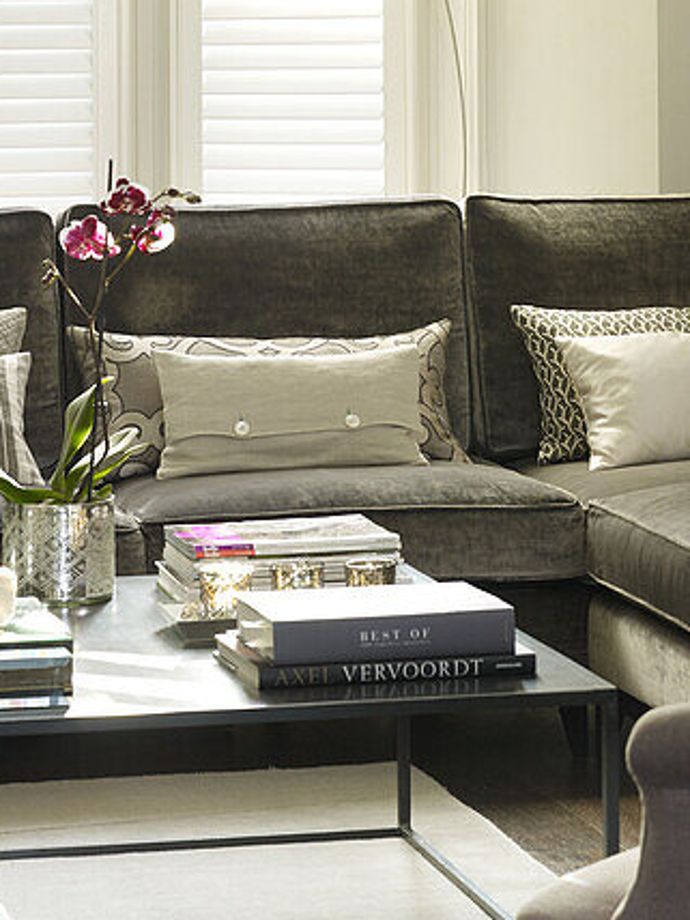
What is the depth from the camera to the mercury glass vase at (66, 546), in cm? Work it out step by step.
Edge pixels: (2, 549), (116, 549)
Actual span across the line of sight ≈ 15.1 cm
Span in the image = 116 - 2 = 114 px
Focal length ≈ 2590 px
Distance = focal length * actual span / span in the image = 2590 * 15.1 / 114 = 343.1 cm
